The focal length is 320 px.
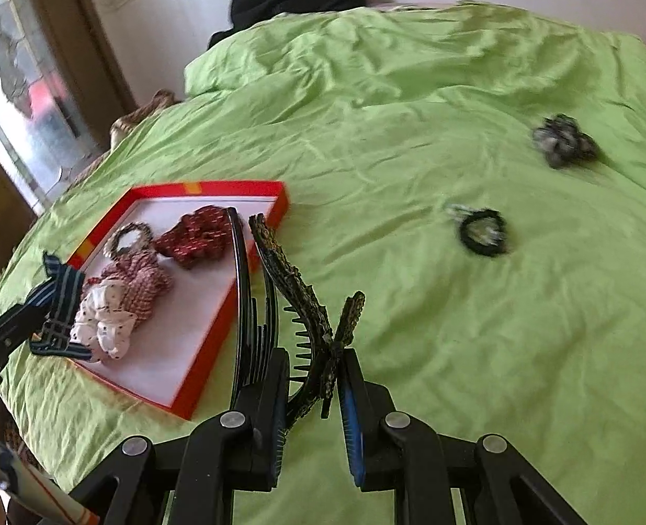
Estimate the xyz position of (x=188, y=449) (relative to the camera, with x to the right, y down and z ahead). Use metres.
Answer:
(-0.031, 0.043, 0.060)

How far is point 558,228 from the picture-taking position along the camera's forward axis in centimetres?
27.7

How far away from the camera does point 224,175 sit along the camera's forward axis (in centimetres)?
44.4

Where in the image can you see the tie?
[484,231]

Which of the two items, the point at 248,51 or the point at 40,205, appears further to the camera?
the point at 40,205

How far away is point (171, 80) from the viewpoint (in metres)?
1.01

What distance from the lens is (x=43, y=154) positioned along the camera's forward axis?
2.445 feet

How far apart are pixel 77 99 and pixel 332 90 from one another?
98.2 cm

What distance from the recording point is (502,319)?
228 mm

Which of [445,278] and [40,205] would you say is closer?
[445,278]

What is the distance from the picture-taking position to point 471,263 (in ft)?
0.88

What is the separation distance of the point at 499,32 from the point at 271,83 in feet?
1.42

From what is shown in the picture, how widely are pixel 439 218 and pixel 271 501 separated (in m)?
0.29

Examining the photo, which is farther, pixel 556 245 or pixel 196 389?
pixel 556 245

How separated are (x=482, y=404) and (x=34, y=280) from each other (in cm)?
58.9

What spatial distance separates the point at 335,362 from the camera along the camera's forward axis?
11.2 cm

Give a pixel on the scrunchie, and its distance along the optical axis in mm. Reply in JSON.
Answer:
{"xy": [564, 141], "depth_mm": 326}

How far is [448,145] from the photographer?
40.0 cm

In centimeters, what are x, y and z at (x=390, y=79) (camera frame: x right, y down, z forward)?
(11.9, -31.7, 48.4)
